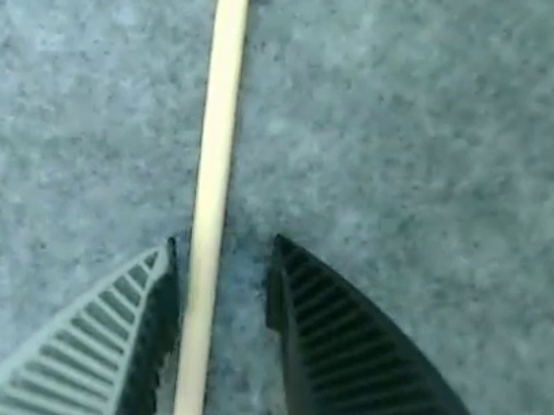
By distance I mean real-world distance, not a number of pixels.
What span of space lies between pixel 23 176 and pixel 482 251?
0.323 feet

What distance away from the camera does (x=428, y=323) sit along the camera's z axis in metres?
0.142

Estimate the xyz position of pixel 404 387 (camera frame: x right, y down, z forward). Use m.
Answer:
(0.018, 0.026, 0.092)

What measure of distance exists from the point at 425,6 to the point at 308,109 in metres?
0.030

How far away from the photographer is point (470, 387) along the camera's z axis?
148 millimetres

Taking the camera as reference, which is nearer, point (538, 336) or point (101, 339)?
point (101, 339)

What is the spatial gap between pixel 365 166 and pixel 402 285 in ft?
0.093

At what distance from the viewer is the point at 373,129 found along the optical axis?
0.129 m

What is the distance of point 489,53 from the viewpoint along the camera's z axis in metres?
0.126

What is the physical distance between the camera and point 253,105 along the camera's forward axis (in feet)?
0.410

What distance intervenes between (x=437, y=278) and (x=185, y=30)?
7.6 centimetres

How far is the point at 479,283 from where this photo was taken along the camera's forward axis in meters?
0.141

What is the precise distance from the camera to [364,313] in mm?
105

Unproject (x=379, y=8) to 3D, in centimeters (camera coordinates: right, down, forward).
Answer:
(2.0, -3.9, 12.1)

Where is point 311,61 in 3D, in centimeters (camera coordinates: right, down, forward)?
(0.7, -2.9, 12.3)

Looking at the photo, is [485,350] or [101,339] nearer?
[101,339]

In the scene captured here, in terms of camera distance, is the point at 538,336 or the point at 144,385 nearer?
the point at 144,385

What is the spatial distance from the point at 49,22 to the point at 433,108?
78 millimetres

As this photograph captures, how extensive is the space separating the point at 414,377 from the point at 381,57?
0.063m

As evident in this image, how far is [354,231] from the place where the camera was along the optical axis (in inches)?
5.31

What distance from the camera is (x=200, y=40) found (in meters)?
0.120
